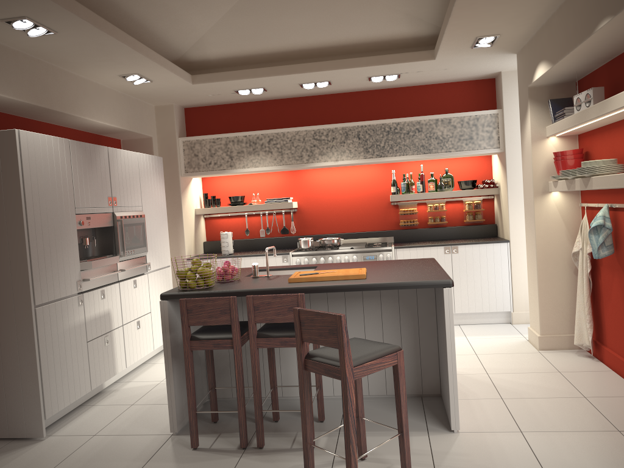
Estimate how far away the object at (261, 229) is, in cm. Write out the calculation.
Edges: (261, 212), (261, 237)
Actual span ≈ 36.0 cm
Span in pixels = 237 − 212 = 25 px
Focal length ≈ 540 px
Distance = focal length × actual span / span in pixels = 540 × 36.0 / 25 = 777.6 cm
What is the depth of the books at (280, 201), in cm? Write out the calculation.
Edges: (265, 201), (292, 199)
Actual span ≈ 37.2 cm
Span in pixels = √((292 − 265)² + (201 − 199)²) = 27 px
Distance = focal length × actual span / span in pixels = 540 × 37.2 / 27 = 744.0 cm
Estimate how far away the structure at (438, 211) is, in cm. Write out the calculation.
Edges: (437, 200), (437, 225)
Actual span ≈ 34.4 cm
Span in pixels = 225 − 200 = 25 px
Distance = focal length × actual span / span in pixels = 540 × 34.4 / 25 = 743.0 cm
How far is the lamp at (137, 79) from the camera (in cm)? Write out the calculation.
Edges: (119, 75), (151, 81)
Actual span ≈ 32.6 cm
Span in pixels = √((151 − 119)² + (81 − 75)²) = 33 px
Distance = focal length × actual span / span in pixels = 540 × 32.6 / 33 = 533.5 cm
